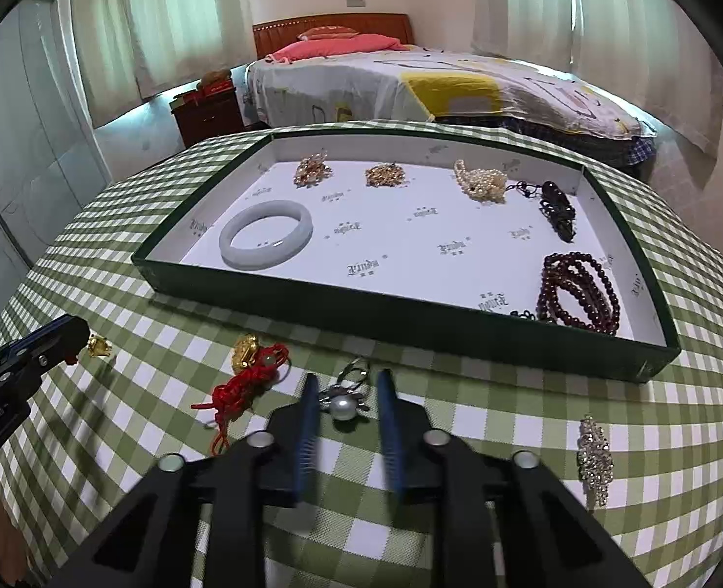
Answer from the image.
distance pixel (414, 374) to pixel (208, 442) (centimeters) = 10
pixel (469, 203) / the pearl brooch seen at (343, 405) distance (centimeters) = 18
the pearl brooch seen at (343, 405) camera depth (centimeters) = 11
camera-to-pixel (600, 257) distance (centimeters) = 17
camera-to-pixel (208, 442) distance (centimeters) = 11
